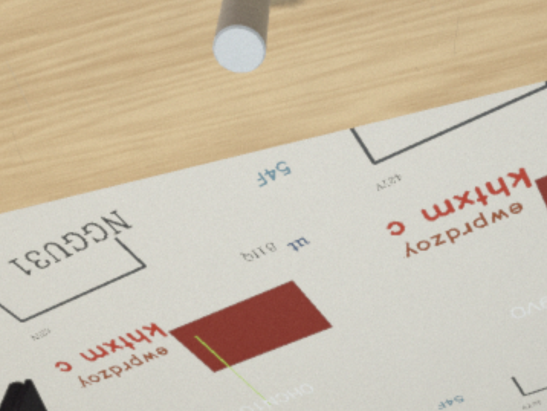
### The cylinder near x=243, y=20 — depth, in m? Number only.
0.318

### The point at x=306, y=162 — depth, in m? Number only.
0.458

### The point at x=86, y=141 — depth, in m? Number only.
0.451

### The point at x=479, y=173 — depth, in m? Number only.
0.458

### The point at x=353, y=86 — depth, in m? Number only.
0.416

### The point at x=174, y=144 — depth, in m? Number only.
0.449

